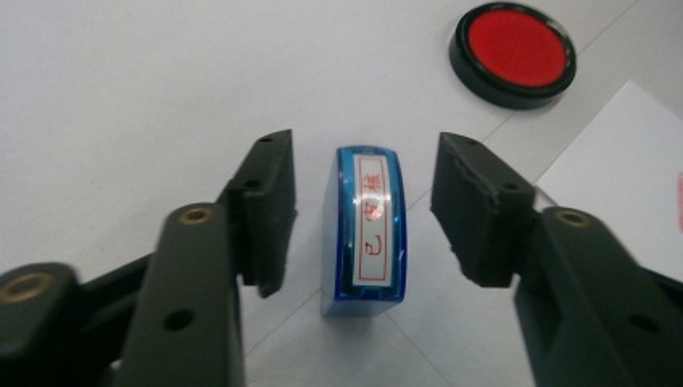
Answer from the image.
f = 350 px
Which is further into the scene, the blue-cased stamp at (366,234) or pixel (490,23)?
Pixel (490,23)
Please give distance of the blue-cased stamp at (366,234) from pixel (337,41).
Approx. 14.0 cm
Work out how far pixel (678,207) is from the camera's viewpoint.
Approx. 17.4 cm
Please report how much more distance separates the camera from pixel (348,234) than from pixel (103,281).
Approx. 2.3 cm
